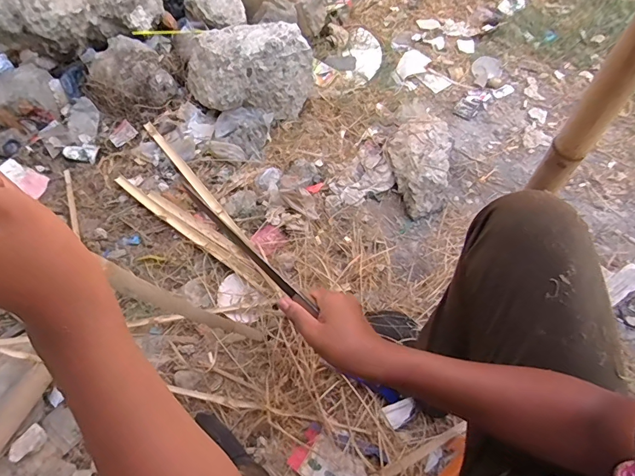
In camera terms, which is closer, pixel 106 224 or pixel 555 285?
pixel 555 285

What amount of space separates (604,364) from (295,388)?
1.757 feet

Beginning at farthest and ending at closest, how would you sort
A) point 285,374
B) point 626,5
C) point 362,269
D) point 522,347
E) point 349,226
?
point 626,5 > point 349,226 > point 362,269 > point 285,374 > point 522,347

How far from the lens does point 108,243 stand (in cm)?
98.0

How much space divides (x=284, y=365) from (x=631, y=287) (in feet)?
2.45

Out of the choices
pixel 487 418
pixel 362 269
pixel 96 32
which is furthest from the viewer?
pixel 96 32

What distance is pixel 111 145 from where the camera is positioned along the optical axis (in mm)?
1159

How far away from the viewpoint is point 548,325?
0.44m

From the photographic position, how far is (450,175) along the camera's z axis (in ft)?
3.68

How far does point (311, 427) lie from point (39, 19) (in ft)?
4.08

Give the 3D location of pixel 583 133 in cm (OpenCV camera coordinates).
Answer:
(33.0, -12.9, 51.1)

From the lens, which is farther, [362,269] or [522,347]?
[362,269]

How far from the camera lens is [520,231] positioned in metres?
0.45

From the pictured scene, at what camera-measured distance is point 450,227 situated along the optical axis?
102.6cm

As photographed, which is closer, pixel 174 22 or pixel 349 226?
pixel 349 226

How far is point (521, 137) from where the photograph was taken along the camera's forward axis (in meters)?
1.19

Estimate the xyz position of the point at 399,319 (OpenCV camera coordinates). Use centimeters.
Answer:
(17.0, 16.9, 85.2)

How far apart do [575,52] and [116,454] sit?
5.330 feet

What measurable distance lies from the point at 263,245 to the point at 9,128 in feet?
2.84

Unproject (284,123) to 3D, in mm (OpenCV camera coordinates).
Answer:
(-98, -341, 1212)

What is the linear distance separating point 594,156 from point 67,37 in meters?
1.50

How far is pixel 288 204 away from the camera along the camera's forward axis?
3.431ft

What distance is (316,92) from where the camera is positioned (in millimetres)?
1270
